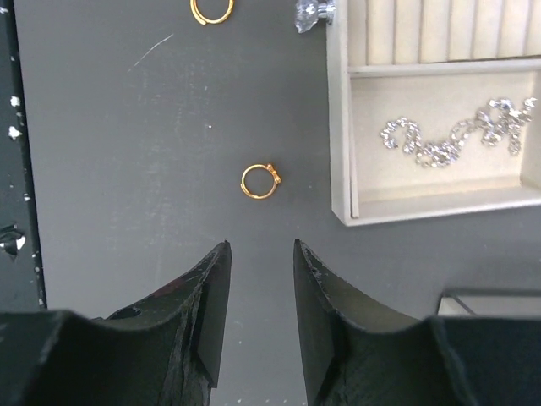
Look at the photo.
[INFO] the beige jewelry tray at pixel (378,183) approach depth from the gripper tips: 6.5cm
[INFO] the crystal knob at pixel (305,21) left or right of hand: right
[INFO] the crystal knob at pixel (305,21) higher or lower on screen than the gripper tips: higher
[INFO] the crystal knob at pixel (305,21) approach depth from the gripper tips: 10.1cm
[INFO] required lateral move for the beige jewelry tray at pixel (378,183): right
